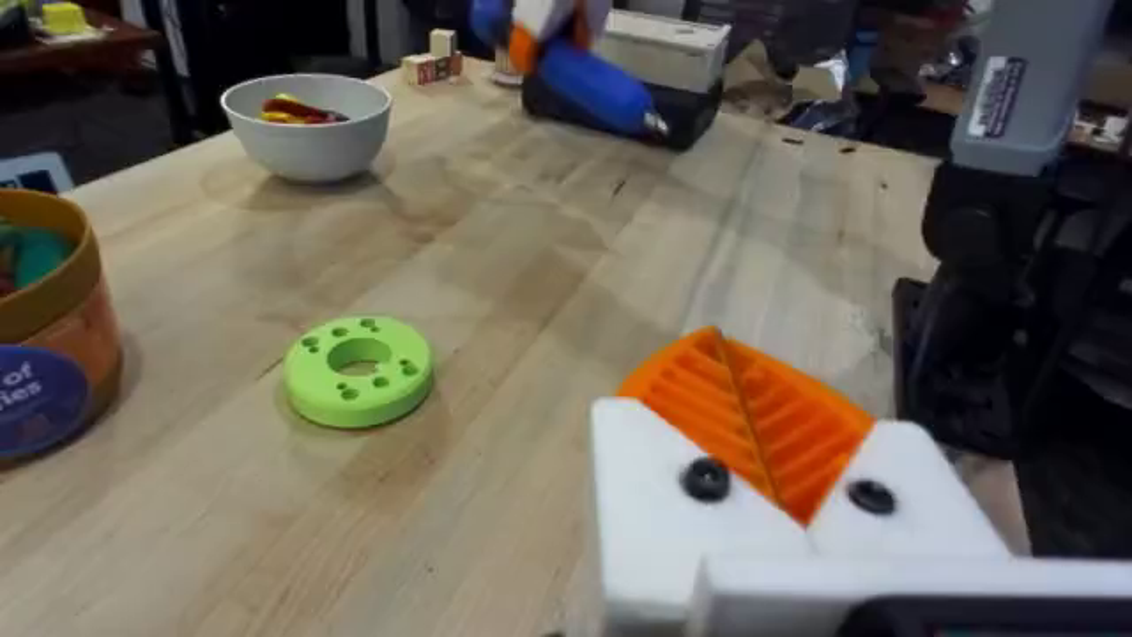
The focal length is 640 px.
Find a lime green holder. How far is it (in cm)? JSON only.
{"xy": [359, 361], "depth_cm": 41.7}
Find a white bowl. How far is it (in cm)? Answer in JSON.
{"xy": [312, 153], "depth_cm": 57.2}
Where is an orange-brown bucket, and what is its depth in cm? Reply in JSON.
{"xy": [61, 368], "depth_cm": 32.2}
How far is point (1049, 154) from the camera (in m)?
0.358
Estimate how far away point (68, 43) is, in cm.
125.0
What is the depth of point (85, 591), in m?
0.284
